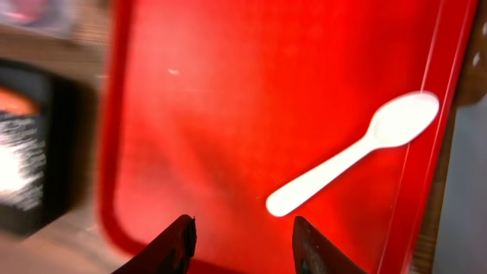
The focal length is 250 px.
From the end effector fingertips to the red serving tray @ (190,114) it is 169 mm.
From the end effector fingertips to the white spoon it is 149 mm.
